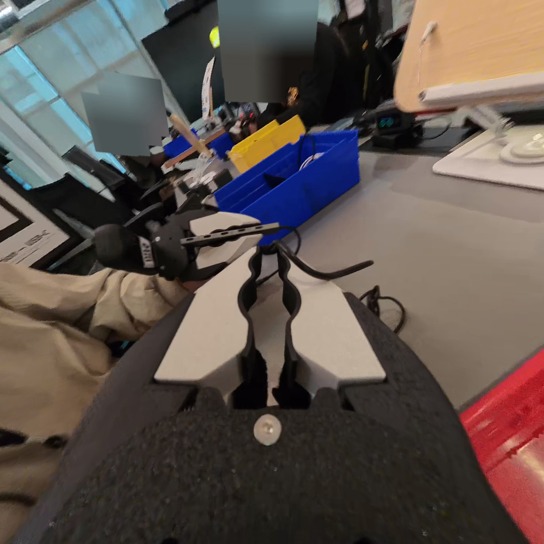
estimated depth of the blue bin seen at column 294, row 188	43.1 centimetres
depth reading for the yellow bin seen at column 265, row 144	90.4 centimetres
point column 539, row 496-point column 535, row 303 closer to camera	Point column 539, row 496
sensor-to-hub seen at column 229, row 234 distance	27.9 centimetres
point column 446, row 272 distance from viewpoint	26.8 centimetres
measured distance the blue bin seen at column 294, row 188 to point column 539, row 496	43.2 centimetres
depth at point column 469, row 46	28.2 centimetres
